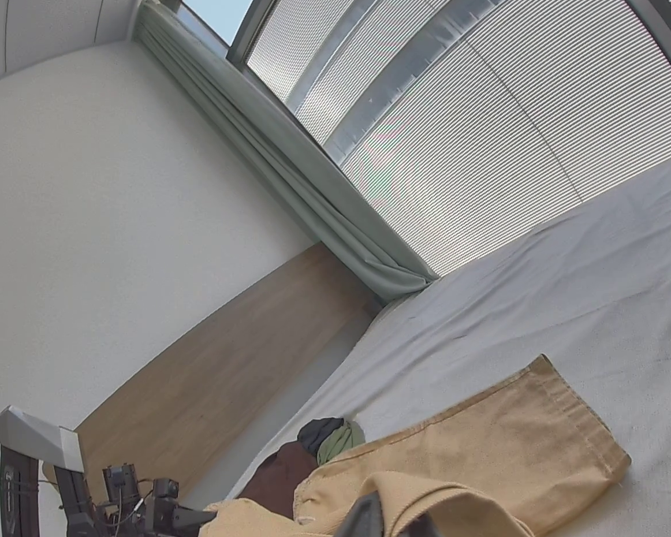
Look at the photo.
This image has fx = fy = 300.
Which sits closer to the camera, point [234, 316] or point [341, 207], in this frame?

point [234, 316]

What's nearer the camera in this picture, point [469, 314] or point [461, 284]?

point [469, 314]

In the actual world, point [234, 316] is how far from point [341, 207]? No need to be exact.

~66 cm

What's the range from the camera to point [261, 346]? No need to be exact.

~113 cm

For this photo, is point [257, 294] or point [402, 448] closer to the camera?

point [402, 448]

